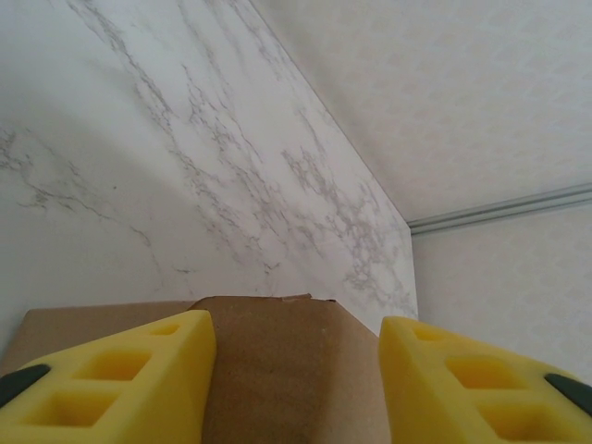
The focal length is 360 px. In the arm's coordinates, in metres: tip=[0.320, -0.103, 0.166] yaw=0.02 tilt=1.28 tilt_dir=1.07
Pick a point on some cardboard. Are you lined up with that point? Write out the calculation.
Cardboard: at (315, 342)
Where the gripper would land, going straight down: (298, 333)
Error right in the image ≈ 0.002 m
Error up in the image ≈ -0.002 m
Image right, in the arm's axes = (cos(yaw), sin(yaw)) = (cos(0.02), sin(0.02)) = (1.000, 0.020)
Image up, in the arm's axes = (-sin(yaw), cos(yaw)) = (-0.020, 1.000)
Move = error right × image right + error up × image up = 0.002 × (1.000, 0.020) + (-0.002) × (-0.020, 1.000) = (0.002, -0.002) m
Target = tip + move = (0.320, -0.103) + (0.002, -0.002) = (0.322, -0.105) m
Length of the move = √(0.002² + (-0.002)²) = 0.003 m
Lined up (within 0.02 m)? 0.003 < 0.02, so yes
